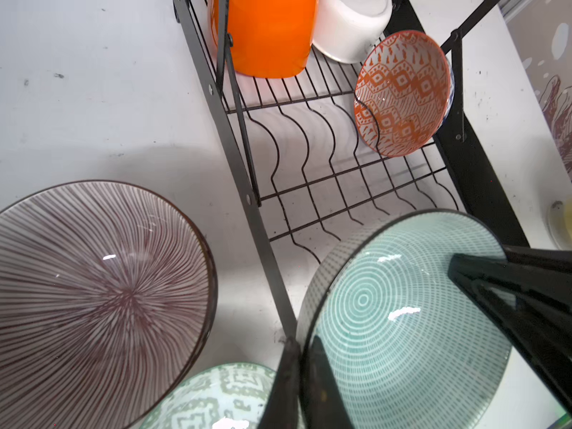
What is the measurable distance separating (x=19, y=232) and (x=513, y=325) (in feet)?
0.81

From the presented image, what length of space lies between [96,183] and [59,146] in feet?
0.43

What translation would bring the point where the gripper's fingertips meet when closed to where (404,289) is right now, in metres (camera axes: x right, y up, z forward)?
(0.068, 0.006, 0.049)

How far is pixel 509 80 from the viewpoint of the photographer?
452mm

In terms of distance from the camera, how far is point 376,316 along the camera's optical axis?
147 mm

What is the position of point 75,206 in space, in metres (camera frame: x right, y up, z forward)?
(-0.116, 0.005, 0.142)

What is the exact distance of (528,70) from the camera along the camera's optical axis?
0.53 m

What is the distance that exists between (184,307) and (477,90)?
1.822 feet

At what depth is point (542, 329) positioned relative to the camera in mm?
99

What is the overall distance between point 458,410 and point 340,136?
0.25 meters

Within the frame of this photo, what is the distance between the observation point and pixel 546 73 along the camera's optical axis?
49.9 cm

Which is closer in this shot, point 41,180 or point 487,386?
point 487,386

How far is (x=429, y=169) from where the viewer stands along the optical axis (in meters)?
0.32

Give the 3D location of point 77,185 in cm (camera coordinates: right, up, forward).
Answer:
(-10.9, 1.5, 13.4)

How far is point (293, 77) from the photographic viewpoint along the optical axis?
29.1 cm

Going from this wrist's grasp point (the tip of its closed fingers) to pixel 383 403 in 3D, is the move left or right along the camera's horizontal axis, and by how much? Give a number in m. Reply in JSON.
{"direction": "right", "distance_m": 0.048}

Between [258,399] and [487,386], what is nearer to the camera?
[487,386]

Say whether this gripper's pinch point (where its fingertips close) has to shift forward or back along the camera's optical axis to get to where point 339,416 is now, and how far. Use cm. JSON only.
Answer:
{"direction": "back", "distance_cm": 3.5}

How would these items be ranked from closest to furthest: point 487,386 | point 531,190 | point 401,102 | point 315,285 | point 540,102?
point 315,285 < point 487,386 < point 401,102 < point 531,190 < point 540,102

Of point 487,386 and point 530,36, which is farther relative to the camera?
point 530,36

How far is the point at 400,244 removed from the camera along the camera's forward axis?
0.13m

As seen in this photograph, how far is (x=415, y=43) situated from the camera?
0.759ft

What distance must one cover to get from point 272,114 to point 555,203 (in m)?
0.51

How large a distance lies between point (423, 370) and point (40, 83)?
1.202 feet

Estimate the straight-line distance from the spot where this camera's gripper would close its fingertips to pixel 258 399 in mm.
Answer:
147

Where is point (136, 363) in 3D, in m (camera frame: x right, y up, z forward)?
(-0.087, -0.081, 0.149)

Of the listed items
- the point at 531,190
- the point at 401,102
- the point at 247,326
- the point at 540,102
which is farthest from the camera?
the point at 540,102
